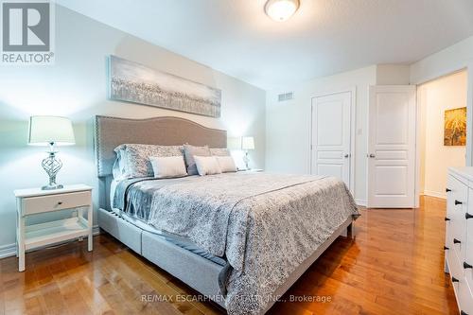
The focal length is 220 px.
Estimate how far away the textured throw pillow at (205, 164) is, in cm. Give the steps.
Edge pixels: (193, 156), (221, 172)
Physical size ~ 40.2 cm
Apparent size = sqrt((221 - 193)**2 + (172 - 156)**2) = 32 px
Distance from the camera = focal length * physical size / apparent size = 220 * 40.2 / 32 = 276.4 cm
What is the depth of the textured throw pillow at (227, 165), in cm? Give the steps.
Edge pixels: (214, 156), (237, 170)
Physical size ~ 38.4 cm
Apparent size = sqrt((237 - 214)**2 + (170 - 156)**2) = 27 px
Distance from the camera = focal length * physical size / apparent size = 220 * 38.4 / 27 = 312.9 cm
